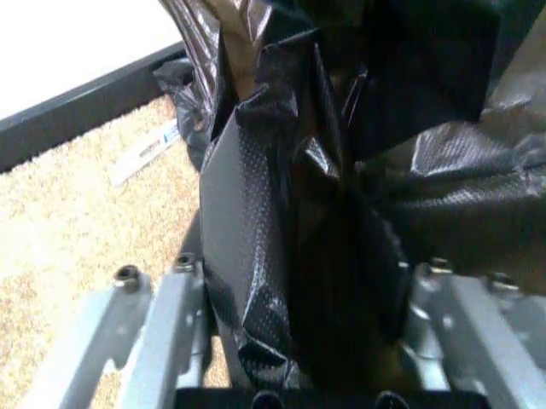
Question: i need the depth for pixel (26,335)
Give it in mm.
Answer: 274

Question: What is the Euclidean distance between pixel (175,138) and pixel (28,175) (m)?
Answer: 0.165

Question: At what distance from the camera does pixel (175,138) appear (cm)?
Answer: 35.0

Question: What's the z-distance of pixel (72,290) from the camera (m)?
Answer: 0.288

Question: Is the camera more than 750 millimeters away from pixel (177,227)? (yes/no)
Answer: no

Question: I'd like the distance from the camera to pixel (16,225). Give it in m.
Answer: 0.295

